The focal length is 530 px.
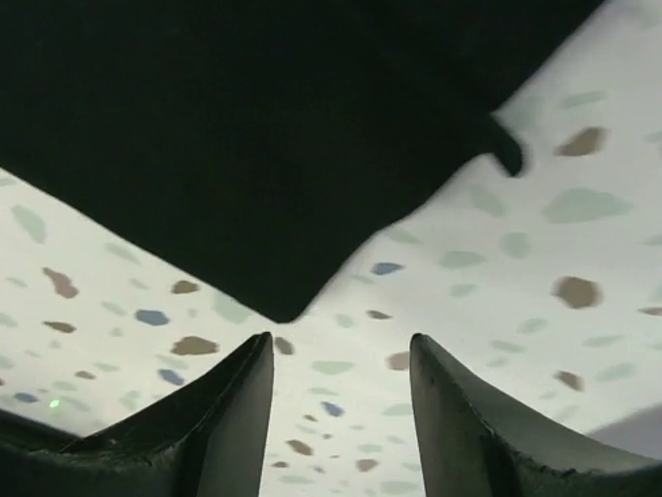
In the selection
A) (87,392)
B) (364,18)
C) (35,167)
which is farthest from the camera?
(87,392)

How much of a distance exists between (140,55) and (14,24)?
0.035 m

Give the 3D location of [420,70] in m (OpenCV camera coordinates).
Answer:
(0.024, -0.046, 0.140)

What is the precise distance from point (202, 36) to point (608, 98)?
0.109 m

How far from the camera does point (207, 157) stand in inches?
6.76

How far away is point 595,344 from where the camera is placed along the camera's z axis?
8.25 inches

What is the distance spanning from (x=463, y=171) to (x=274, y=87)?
0.201 ft

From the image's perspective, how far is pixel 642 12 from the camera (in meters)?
0.125

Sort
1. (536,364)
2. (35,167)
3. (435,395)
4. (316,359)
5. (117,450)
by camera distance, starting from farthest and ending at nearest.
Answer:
(316,359) → (536,364) → (35,167) → (435,395) → (117,450)

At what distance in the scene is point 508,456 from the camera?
2.57 inches

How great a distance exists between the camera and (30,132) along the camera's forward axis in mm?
176

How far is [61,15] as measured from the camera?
5.76 inches

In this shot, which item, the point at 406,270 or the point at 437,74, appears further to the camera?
the point at 406,270

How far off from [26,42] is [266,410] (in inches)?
4.84

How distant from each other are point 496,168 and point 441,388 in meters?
0.082

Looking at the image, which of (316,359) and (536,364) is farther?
(316,359)

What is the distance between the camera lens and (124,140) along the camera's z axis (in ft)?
0.566

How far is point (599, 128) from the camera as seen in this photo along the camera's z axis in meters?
0.146

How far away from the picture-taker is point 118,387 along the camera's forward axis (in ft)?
0.969

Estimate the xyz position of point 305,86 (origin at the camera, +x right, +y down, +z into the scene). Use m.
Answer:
(-0.007, -0.044, 0.149)

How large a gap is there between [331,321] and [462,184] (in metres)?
0.088

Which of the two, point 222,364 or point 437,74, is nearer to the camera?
point 222,364

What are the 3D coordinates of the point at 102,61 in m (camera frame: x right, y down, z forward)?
(-0.065, -0.053, 0.154)
